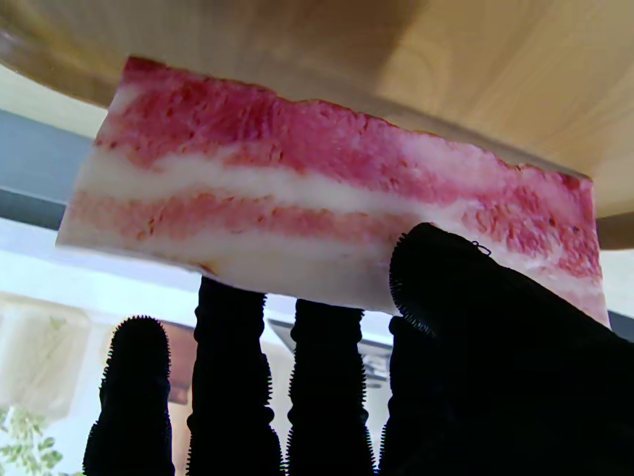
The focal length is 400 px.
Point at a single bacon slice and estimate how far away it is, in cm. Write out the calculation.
Pixel: (322, 189)
Edge pixels: (91, 149), (601, 271)
Size in the image = sqrt((601 - 91)^2 + (271 - 149)^2) = 524 px
Physical size ≈ 14.7 cm
Distance from the camera = focal length * physical size / size in the image = 400 * 14.7 / 524 = 11.2 cm
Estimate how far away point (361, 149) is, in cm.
10.7
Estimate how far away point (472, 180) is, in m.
0.11
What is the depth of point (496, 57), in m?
0.09
